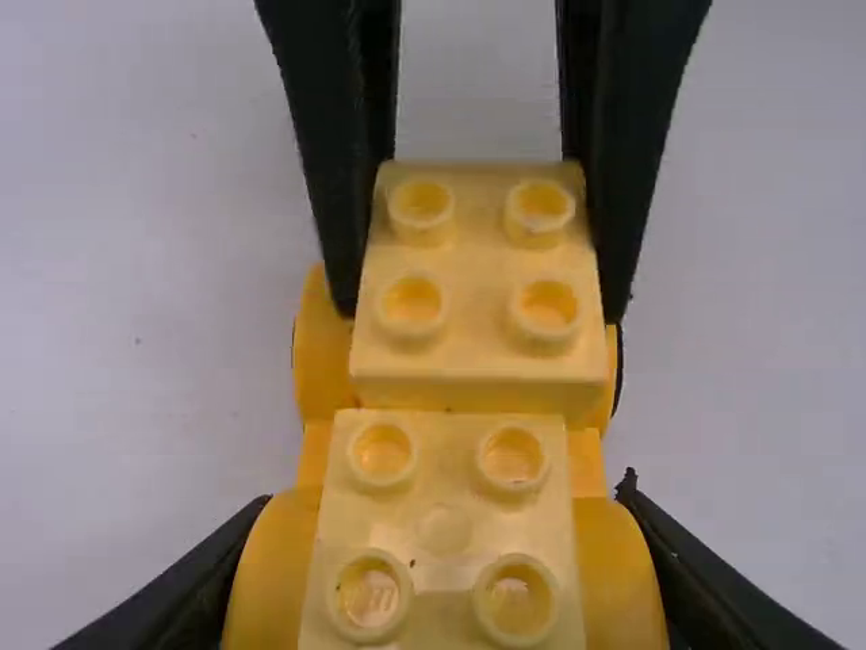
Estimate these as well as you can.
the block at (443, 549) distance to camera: 6 cm
